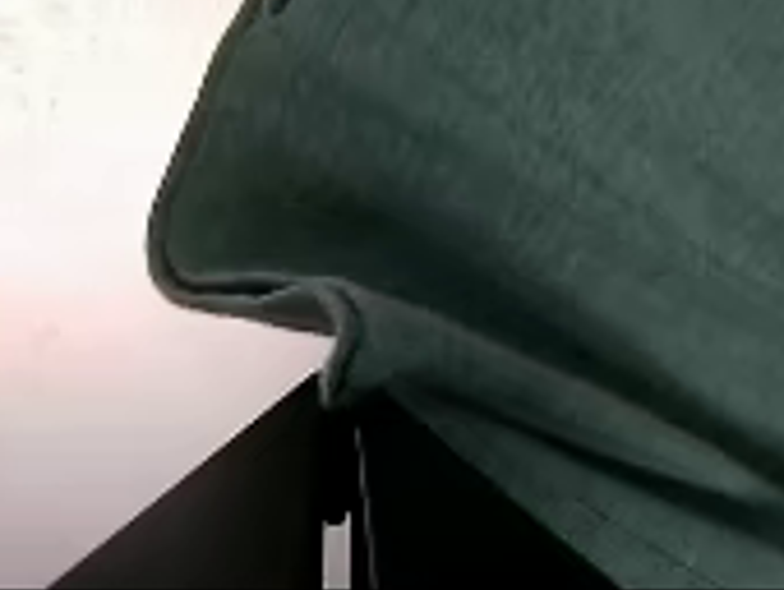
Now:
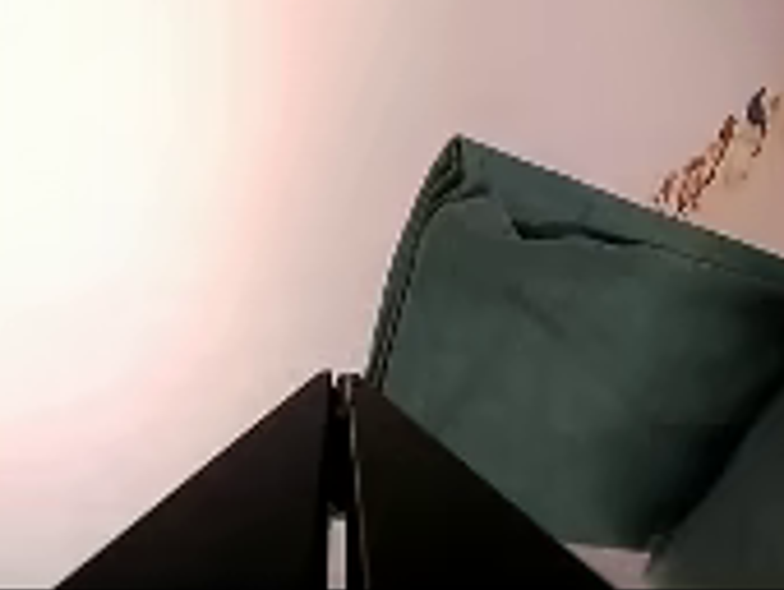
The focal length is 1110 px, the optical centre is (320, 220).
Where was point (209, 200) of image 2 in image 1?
out of view
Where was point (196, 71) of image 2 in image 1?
out of view
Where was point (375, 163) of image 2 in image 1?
out of view
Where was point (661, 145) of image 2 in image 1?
out of view
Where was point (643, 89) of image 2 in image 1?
out of view
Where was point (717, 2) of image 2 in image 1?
out of view
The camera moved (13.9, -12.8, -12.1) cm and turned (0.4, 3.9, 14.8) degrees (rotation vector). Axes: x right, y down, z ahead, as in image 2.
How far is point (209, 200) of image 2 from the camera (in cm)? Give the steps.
In image 1: out of view, so can't triangulate
Depth by eye ≈ 43.3 cm
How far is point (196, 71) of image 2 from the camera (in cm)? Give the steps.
In image 1: out of view, so can't triangulate
Depth by eye ≈ 42.3 cm
